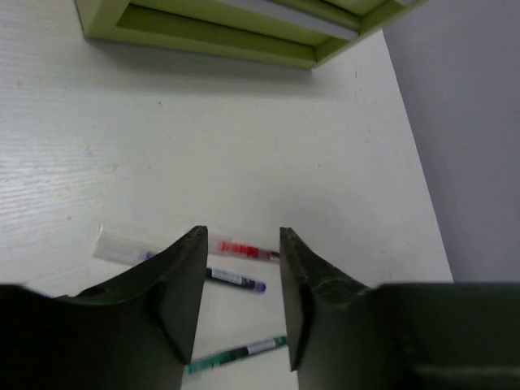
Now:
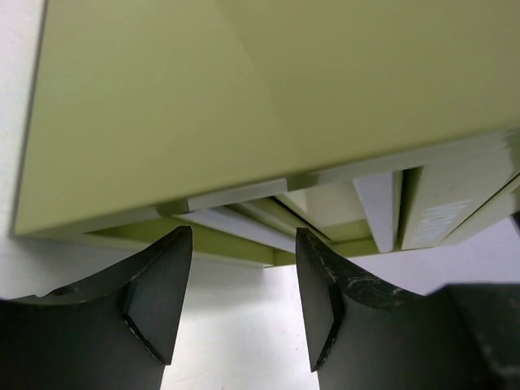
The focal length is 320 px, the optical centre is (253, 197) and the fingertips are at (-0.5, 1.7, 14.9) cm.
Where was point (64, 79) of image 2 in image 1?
out of view
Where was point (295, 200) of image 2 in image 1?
out of view
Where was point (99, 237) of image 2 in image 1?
[134, 31]
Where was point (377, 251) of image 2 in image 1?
[400, 7]
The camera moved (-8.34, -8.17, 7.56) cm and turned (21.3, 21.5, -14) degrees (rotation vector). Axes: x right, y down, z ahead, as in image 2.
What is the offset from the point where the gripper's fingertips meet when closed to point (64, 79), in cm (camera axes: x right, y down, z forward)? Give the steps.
Same point in image 1: out of view, so can't triangulate
Depth ≈ 13.3 cm
Right of the camera ≈ -8.0 cm
Down from the camera ≈ -5.0 cm
From the fingertips = (right, down, depth) − fingertips = (-8.0, -5.0, 13.3) − (-0.5, 1.7, 14.9) = (-7.5, -6.7, -1.6) cm
Between the fingers? no
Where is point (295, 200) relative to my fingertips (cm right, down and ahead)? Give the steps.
Same point in image 1: out of view, so can't triangulate
Depth ≈ 17.6 cm
Right of the camera = (x − centre x) × depth / focal length = (295 − 253) × 17.6 / 320 = 2.3 cm
Down from the camera = (y − centre y) × depth / focal length = (200 − 197) × 17.6 / 320 = 0.2 cm
From the fingertips = (right, down, depth) − fingertips = (2.3, 0.2, 17.6) − (-0.5, 1.7, 14.9) = (2.8, -1.5, 2.7) cm
Between the fingers? no
